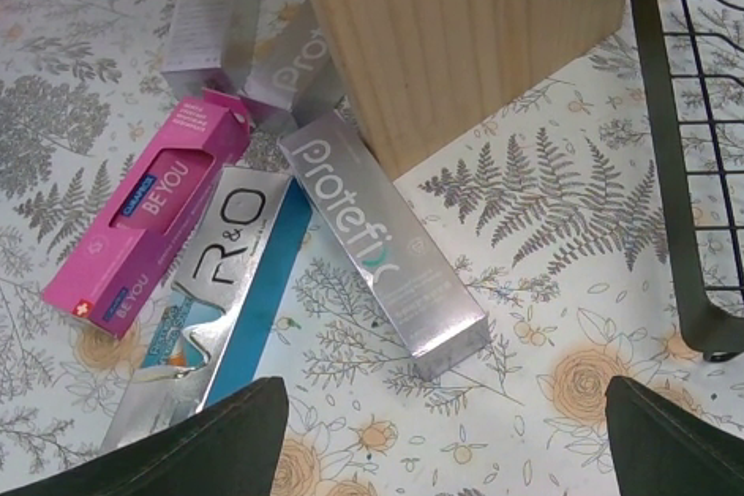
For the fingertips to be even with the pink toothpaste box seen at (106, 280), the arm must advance 16.0 centimetres.
